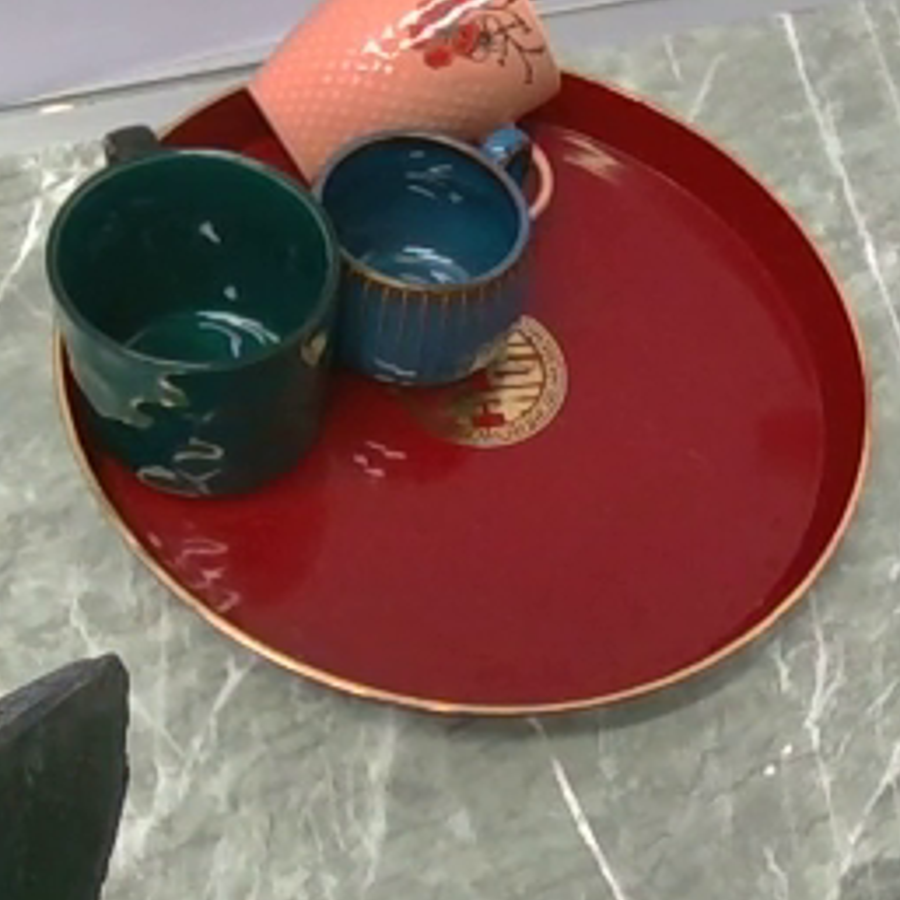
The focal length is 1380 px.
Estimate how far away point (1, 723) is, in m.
0.123
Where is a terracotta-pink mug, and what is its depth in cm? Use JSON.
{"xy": [425, 40], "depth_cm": 50.0}
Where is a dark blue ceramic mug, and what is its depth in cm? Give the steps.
Pixel: (432, 215)
Edge pixels: (431, 135), (444, 380)
Apparent size = √((444 - 431)² + (380 - 135)²) = 245 px
Physical size ≈ 9.2 cm
Distance from the camera = focal length · physical size / apparent size = 1380 · 9.2 / 245 = 51.8 cm
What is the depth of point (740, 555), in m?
0.509
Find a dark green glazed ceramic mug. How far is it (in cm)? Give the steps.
Pixel: (194, 264)
Edge pixels: (167, 489), (204, 152)
Apparent size = √((204 - 167)² + (489 - 152)²) = 339 px
Physical size ≈ 11.2 cm
Distance from the camera = focal length · physical size / apparent size = 1380 · 11.2 / 339 = 45.6 cm
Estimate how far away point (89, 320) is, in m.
0.449
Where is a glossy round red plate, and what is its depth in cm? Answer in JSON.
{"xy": [558, 530], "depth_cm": 50.0}
